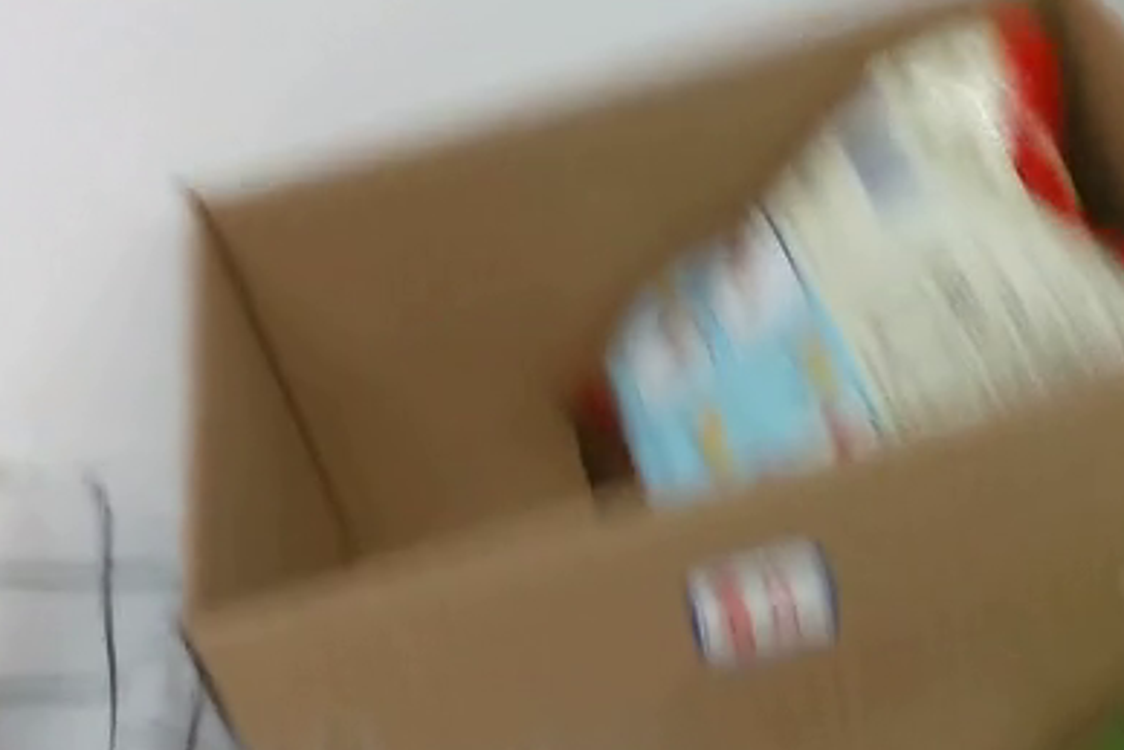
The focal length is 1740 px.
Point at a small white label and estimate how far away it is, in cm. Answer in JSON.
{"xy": [766, 597], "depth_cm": 46.8}
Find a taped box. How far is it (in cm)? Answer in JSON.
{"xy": [508, 684], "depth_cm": 46.7}
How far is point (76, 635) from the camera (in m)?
0.63
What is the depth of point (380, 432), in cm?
66.3
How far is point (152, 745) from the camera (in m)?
0.59
